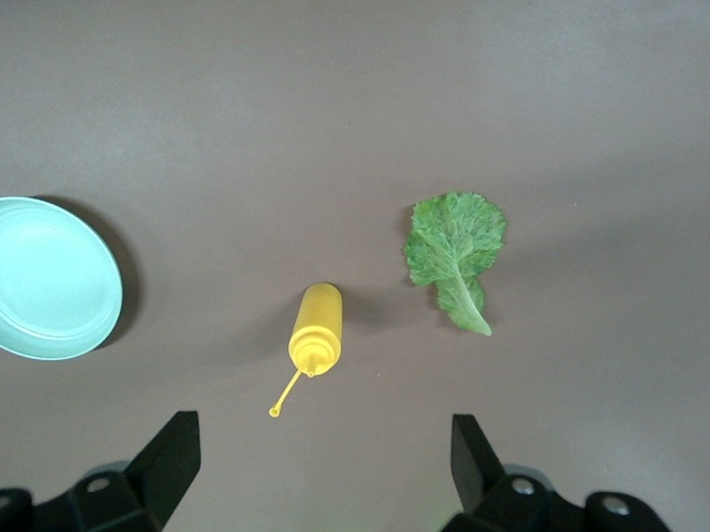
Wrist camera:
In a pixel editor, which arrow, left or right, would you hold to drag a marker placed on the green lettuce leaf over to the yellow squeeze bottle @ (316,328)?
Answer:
left
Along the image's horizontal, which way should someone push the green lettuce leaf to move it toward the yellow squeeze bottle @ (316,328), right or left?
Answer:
left
